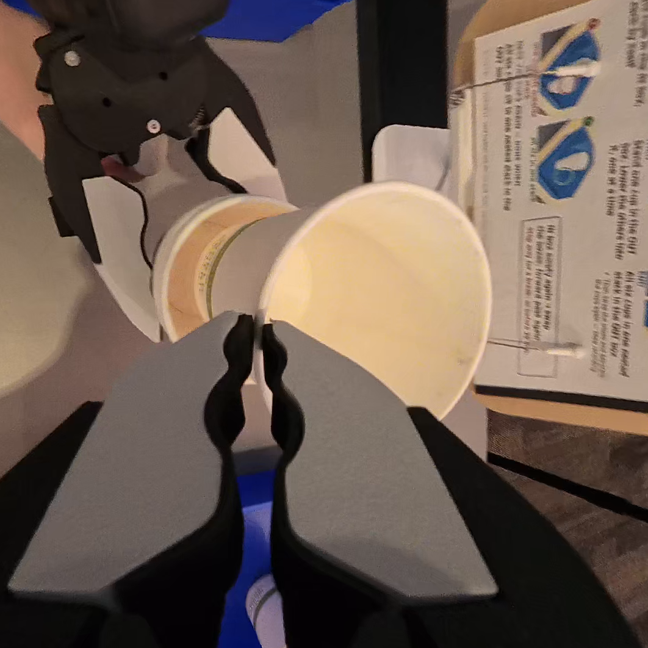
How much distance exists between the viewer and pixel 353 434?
8.8 cm

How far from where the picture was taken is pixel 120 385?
0.093 m

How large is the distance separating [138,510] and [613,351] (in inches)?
16.08

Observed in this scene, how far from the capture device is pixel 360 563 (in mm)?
65

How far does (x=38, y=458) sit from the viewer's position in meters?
0.074

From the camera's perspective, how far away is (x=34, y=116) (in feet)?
0.774

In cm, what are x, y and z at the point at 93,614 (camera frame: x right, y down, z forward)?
(-2.8, 3.6, 5.4)

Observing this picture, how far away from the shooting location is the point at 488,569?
67mm

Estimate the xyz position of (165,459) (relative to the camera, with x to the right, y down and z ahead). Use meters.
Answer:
(-0.027, 0.023, 0.077)

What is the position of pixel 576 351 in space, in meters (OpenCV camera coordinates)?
(0.189, 0.025, 0.408)

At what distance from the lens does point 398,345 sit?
19.6 cm

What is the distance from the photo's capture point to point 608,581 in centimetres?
210.9

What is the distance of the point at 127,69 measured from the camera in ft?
0.730
